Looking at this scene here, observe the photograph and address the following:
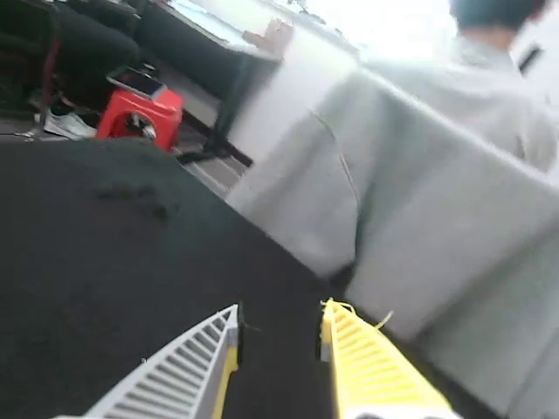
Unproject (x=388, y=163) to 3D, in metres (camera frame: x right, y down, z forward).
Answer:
(0.185, -0.066, 0.623)

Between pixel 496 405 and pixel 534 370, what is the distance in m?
0.078

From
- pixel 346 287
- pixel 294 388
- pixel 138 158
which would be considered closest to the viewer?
pixel 294 388

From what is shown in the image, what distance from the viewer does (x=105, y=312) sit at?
322mm

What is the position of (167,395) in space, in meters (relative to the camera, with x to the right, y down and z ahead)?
(-0.021, 0.039, 0.082)

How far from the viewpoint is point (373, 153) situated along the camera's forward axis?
62.1 cm

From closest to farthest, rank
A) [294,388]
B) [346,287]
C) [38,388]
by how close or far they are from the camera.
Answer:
[38,388], [294,388], [346,287]

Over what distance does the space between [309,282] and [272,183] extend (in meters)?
0.248

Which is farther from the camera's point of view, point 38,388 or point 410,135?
point 410,135

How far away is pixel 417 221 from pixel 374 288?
13.0 centimetres

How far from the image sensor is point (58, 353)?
28.1 cm

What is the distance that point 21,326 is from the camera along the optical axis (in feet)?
0.929

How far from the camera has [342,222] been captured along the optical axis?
668 millimetres

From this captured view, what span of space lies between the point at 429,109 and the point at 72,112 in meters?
1.470

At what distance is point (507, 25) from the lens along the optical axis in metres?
0.885

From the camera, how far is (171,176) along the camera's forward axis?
517mm

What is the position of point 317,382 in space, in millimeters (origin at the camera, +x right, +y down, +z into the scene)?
(44, 165, 371)

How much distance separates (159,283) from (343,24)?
1.976m

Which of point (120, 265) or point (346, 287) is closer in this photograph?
point (120, 265)

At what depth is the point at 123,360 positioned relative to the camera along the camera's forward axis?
29.9cm

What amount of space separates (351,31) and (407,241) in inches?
66.24

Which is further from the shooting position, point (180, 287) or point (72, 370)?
point (180, 287)

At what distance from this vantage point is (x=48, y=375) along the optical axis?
0.266 m
